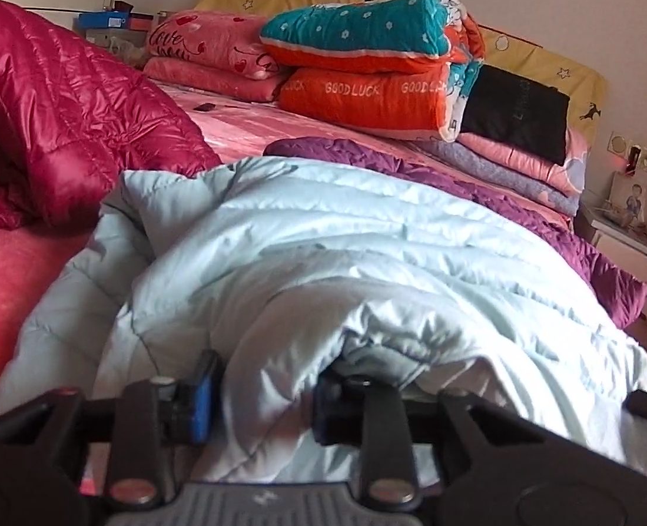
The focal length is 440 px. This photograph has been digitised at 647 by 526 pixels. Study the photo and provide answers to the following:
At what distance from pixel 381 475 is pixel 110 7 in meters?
3.00

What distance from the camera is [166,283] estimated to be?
0.522 ft

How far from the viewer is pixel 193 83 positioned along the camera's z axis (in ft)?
5.11

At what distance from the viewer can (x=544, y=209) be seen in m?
1.24

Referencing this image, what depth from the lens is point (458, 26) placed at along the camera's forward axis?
1270 millimetres

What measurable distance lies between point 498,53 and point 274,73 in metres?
0.91

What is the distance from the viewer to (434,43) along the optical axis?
1.12m

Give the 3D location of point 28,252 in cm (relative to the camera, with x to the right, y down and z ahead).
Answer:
(-22.0, -0.7, 27.8)

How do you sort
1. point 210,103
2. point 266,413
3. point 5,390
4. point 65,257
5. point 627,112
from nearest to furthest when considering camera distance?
point 266,413 < point 5,390 < point 65,257 < point 210,103 < point 627,112

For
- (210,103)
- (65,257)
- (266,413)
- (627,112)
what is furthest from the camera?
(627,112)

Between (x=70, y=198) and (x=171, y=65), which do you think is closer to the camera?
(x=70, y=198)

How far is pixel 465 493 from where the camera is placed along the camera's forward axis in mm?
60

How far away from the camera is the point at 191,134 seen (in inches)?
16.64

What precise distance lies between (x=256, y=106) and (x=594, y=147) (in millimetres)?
1377

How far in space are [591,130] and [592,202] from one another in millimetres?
295

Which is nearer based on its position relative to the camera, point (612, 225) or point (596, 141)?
point (612, 225)

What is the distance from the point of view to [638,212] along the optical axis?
4.970ft

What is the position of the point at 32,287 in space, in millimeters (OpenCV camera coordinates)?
(-190, 16, 245)

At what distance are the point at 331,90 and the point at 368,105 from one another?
0.14 metres

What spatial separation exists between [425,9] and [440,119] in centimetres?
32.5

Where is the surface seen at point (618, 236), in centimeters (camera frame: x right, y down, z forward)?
(102.1, -8.7, 126.6)

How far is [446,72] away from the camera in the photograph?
124.5 cm
